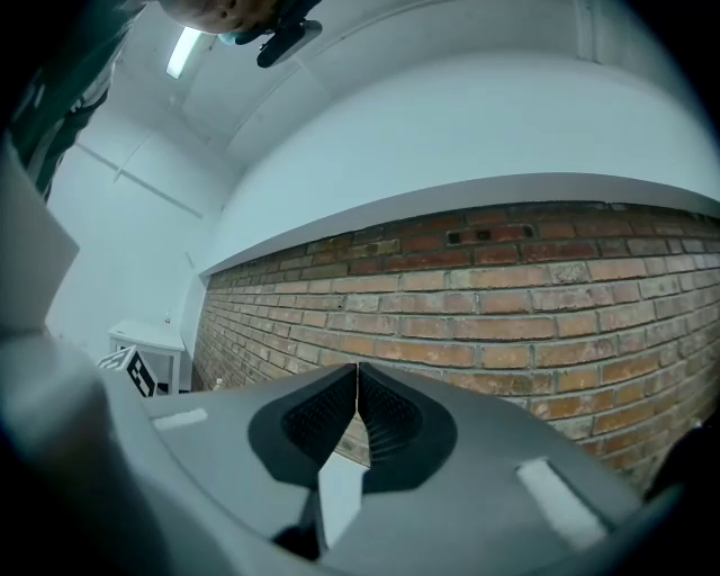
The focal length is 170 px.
Can you tell me which is farther away, pixel x=360, y=331 or pixel x=323, y=253? pixel x=323, y=253
Tell me the distance between pixel x=371, y=156 and pixel x=497, y=285. Report lengths in centimetres. Round it. Don't use digits. fifty-one centimetres
Which of pixel x=371, y=156 or pixel x=296, y=174 is the shorter distance from the camera? pixel x=371, y=156
What's nearer the camera in this picture, pixel x=235, y=217 or pixel x=442, y=293? pixel x=442, y=293
is pixel x=497, y=285 closer than 58 centimetres to the camera
True or false? true
